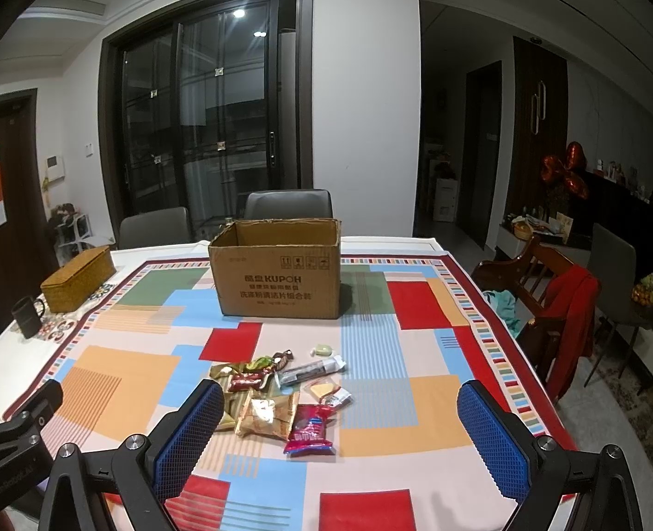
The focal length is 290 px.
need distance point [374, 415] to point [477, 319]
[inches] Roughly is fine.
I get 12 inches.
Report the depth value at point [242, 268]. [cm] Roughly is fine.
Approximately 48 centimetres.
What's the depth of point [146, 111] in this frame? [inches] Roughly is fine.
That's 59 inches.
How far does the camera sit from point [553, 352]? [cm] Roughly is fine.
I'd estimate 55 centimetres.
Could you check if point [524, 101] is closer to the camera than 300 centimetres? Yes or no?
yes
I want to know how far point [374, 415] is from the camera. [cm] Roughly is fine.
Point [374, 415] sits about 32 centimetres away.
